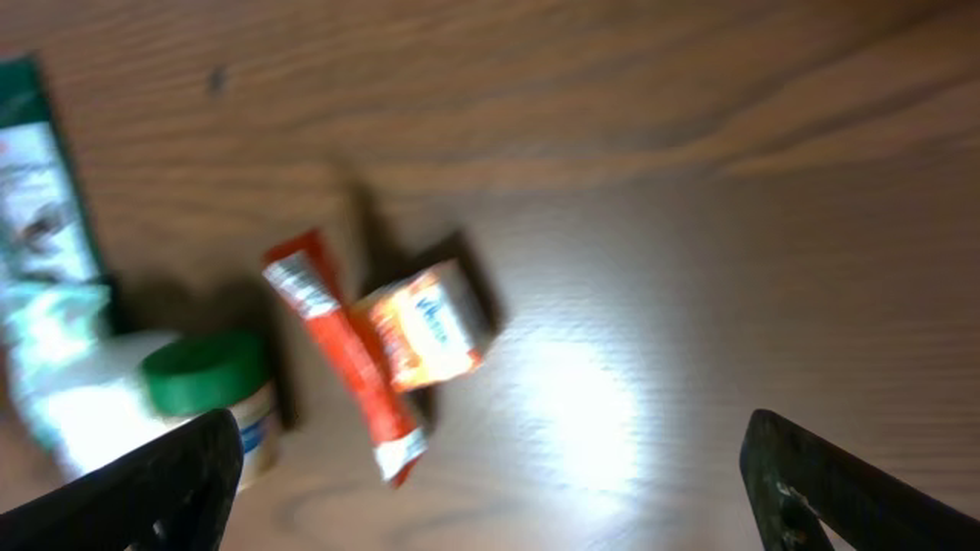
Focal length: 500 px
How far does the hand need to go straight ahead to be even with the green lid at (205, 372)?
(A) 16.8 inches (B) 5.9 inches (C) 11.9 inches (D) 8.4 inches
B
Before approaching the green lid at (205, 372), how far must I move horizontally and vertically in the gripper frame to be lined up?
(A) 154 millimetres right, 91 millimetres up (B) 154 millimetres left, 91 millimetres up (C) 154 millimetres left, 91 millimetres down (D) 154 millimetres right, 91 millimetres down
C
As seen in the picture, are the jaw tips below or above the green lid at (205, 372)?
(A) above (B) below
B
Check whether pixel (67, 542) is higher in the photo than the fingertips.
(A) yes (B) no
B
